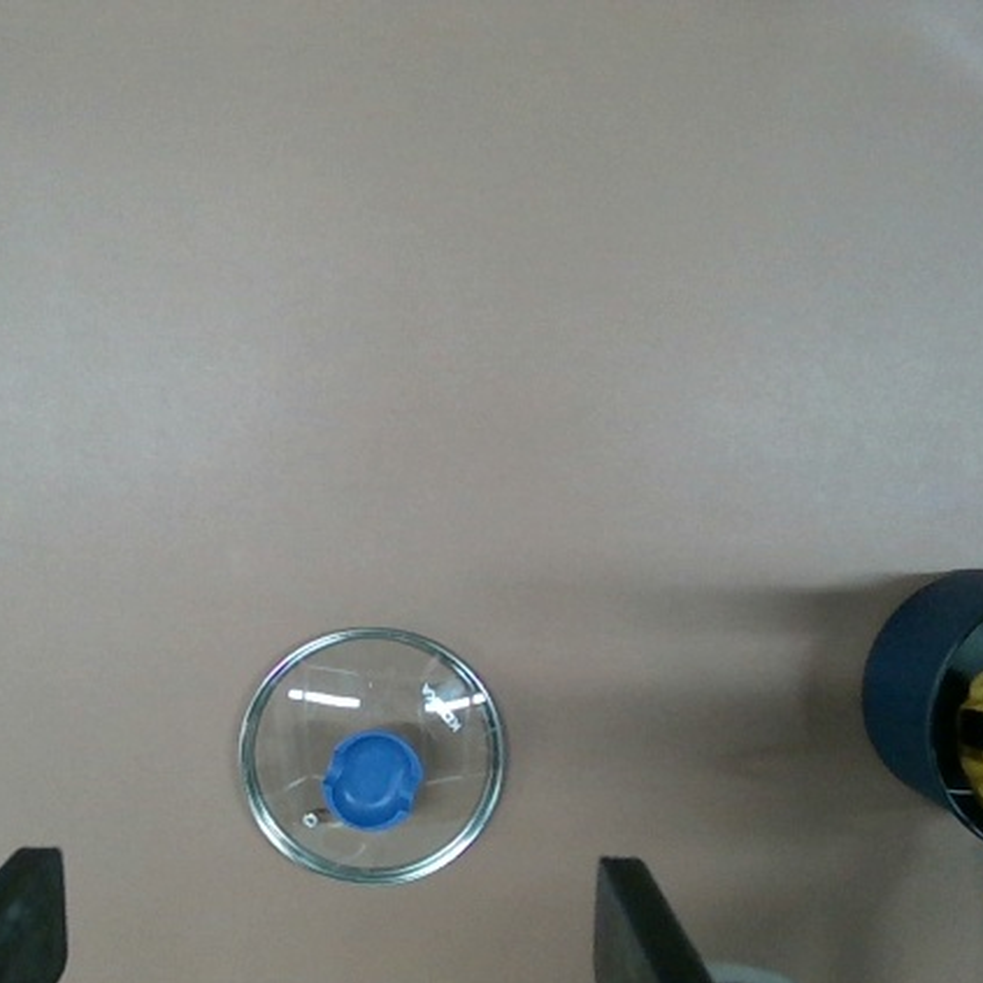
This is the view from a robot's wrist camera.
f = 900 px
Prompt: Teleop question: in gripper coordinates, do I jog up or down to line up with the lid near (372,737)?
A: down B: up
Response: A: down

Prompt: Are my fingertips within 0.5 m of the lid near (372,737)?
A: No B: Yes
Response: B: Yes

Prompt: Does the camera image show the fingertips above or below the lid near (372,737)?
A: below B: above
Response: A: below

